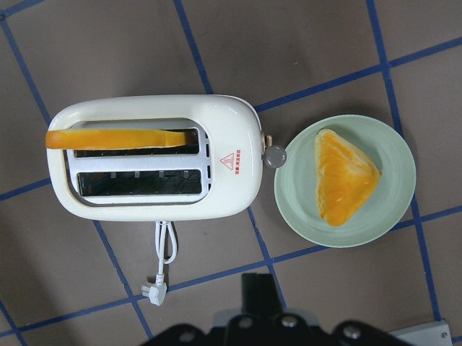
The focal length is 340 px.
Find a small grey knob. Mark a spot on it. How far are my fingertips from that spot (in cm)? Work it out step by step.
Where the fingertips would meet: pixel (257, 293), depth ≈ 16.0 cm
Small grey knob: pixel (275, 156), depth ≈ 34.8 cm
Ahead = object depth - fingertip depth = 34.8 - 16.0 = 18.8 cm
Right of the fingertips ≈ 3.3 cm
Down from the fingertips ≈ -7.5 cm
Straight-line distance = √(ahead² + right² + down²) = √(18.8² + 3.3² + (-7.5)²) = 20.5 cm
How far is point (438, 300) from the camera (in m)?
0.548
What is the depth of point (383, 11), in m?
0.438
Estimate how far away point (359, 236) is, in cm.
51.0
